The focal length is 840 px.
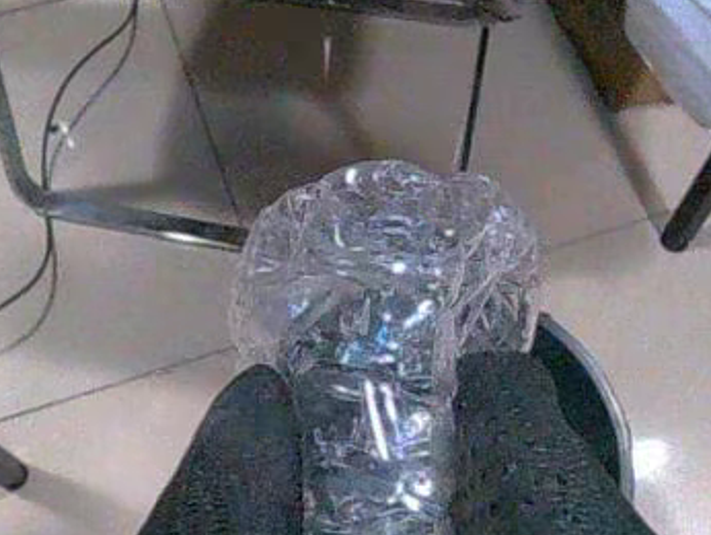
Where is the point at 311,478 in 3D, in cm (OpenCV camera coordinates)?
(-0.5, 2.4, 9.5)

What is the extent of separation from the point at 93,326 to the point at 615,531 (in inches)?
31.63

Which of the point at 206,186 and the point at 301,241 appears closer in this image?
the point at 301,241

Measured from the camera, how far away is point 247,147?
0.920m

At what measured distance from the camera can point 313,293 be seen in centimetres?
10.6

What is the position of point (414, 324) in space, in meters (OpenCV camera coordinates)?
(0.007, 0.007, 0.101)

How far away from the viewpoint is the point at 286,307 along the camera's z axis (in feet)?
0.349

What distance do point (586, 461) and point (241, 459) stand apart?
0.032 m

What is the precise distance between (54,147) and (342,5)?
1.521 feet

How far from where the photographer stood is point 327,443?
0.096m

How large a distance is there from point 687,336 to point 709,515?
0.172m

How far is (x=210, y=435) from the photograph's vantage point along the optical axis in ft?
0.279

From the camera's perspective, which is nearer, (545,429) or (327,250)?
(545,429)

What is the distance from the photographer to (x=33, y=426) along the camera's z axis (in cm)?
77.0

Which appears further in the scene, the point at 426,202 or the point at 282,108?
the point at 282,108

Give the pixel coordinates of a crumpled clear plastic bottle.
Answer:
(387, 328)

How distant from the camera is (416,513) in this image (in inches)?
3.60

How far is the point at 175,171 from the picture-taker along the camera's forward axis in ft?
2.962
